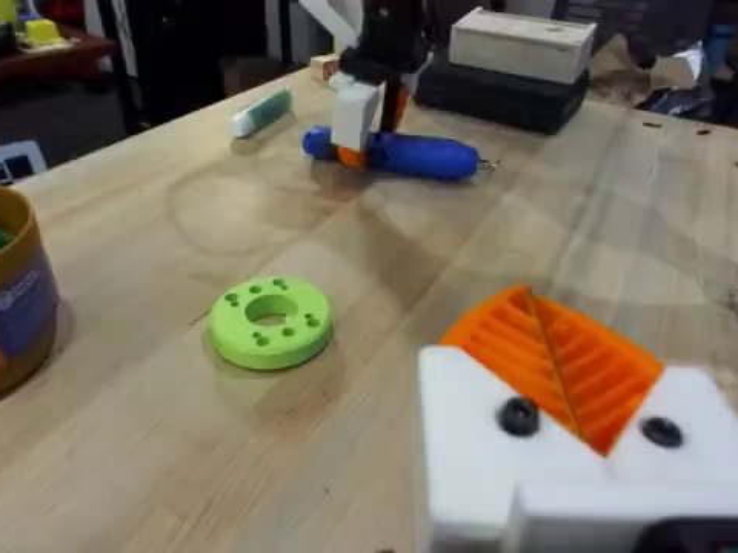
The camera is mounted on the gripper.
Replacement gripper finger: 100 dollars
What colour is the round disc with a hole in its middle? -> Lime green
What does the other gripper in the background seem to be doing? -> Picking up a blue object
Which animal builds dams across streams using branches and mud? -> The beaver
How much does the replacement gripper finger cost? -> 100 dollars
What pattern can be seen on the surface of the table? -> Wood grain
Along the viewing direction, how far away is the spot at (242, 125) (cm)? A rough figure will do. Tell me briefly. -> Somewhere near 71 cm.
